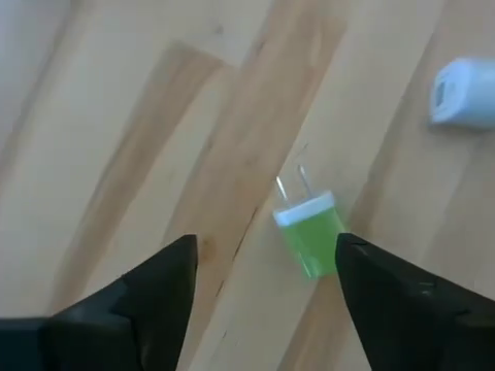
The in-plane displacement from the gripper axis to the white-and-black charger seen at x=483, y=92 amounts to 4 in to the right and 2 in up.
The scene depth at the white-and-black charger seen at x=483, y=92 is 6 in.
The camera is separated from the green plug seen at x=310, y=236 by 6 in.
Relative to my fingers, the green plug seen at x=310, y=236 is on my right.
